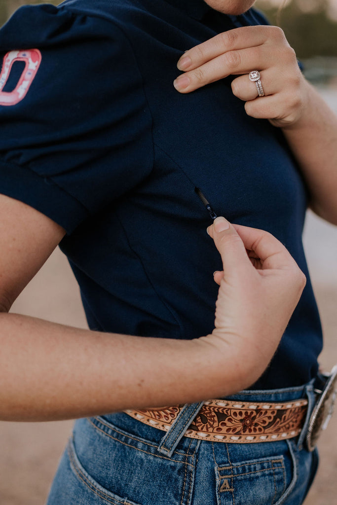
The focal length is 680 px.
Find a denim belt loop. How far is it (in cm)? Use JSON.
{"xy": [309, 413], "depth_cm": 59.1}
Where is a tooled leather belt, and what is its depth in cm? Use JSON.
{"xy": [233, 420], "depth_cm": 53.9}
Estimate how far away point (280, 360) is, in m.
0.564
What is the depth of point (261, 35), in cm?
53.9
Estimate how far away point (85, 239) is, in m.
0.525
